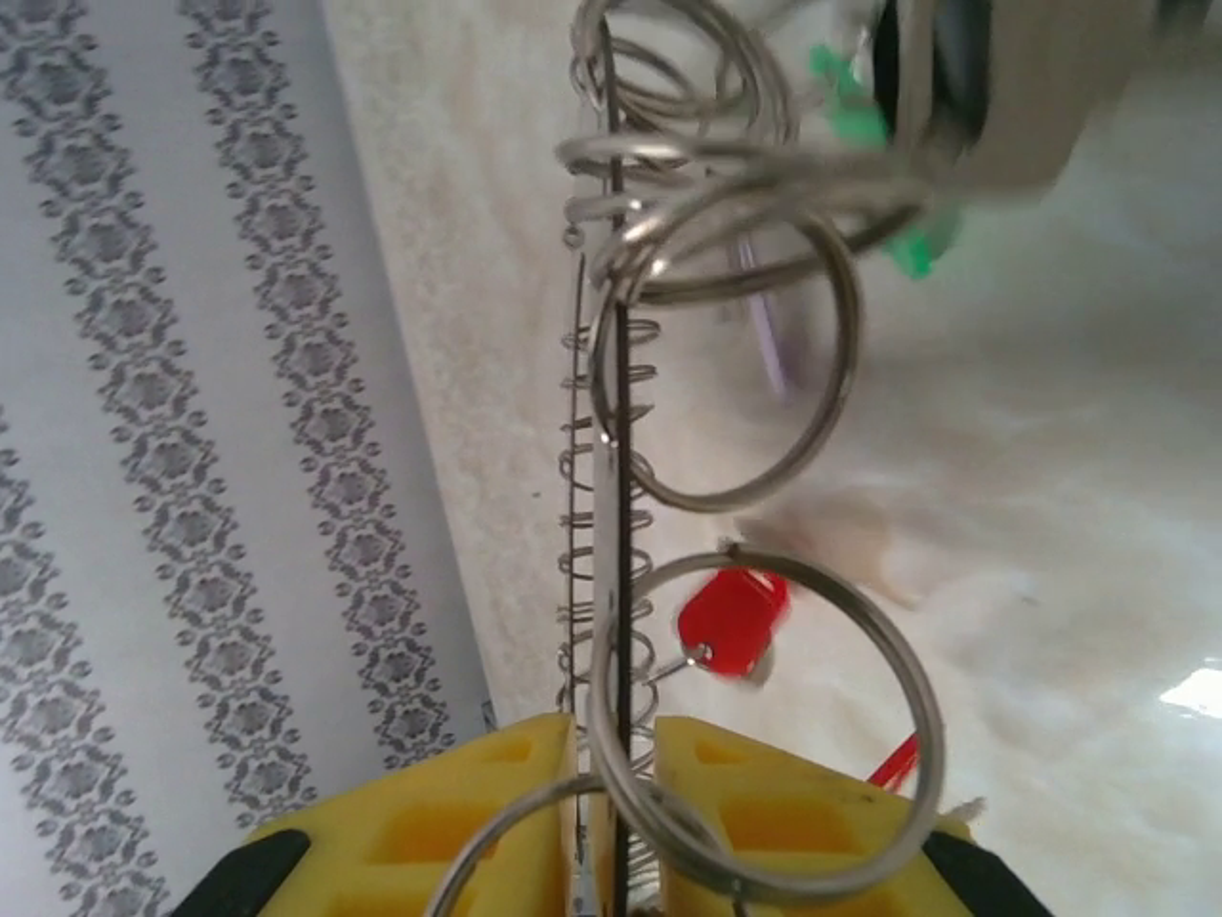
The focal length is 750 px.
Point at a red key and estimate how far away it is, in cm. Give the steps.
Location: (732, 619)
Endpoints: (693, 596), (770, 637)
Size in the image = √((770 - 693)² + (637 - 596)²) = 87 px
Real size ≈ 2.4 cm
Distance = focal length × real size / size in the image = 750 × 2.4 / 87 = 20.7 cm
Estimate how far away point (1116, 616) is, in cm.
12.2
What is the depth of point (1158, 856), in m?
0.126
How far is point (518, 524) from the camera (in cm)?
45.0
